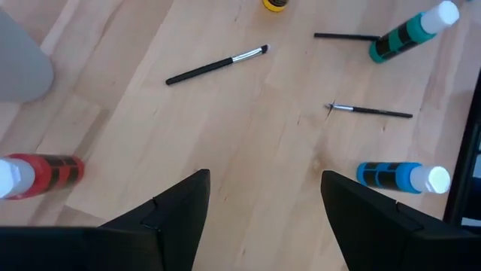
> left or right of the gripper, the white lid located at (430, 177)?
Pretty sure it's right.
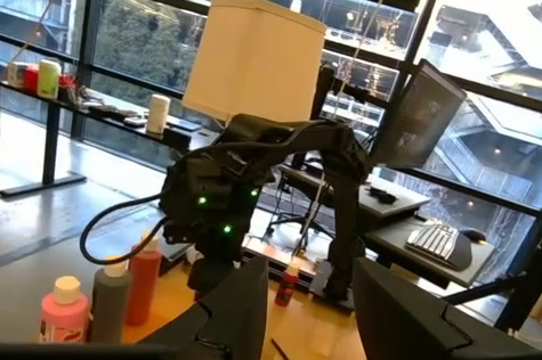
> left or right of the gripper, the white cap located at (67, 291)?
Pretty sure it's left.
